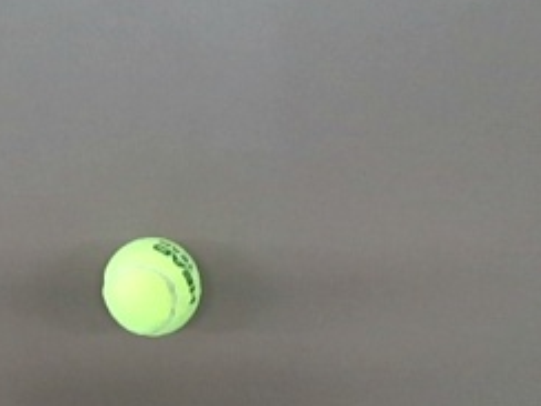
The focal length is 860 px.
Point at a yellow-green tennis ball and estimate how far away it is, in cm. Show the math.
Pixel: (149, 276)
Edges: (151, 238), (151, 336)
Size in the image = 336 - 238 = 98 px
Actual size ≈ 6.5 cm
Distance from the camera = focal length × actual size / size in the image = 860 × 6.5 / 98 = 57.0 cm
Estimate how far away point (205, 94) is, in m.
0.589
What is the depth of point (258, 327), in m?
0.624
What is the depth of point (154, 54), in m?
0.584
